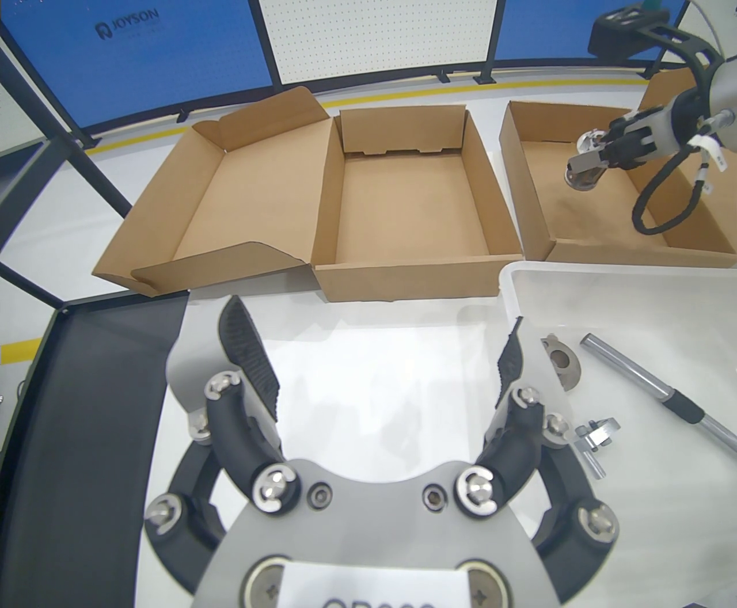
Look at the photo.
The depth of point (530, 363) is 0.09 meters.
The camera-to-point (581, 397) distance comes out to 0.26 meters.
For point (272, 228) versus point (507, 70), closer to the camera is point (272, 228).
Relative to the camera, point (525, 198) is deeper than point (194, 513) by 0.27 meters.
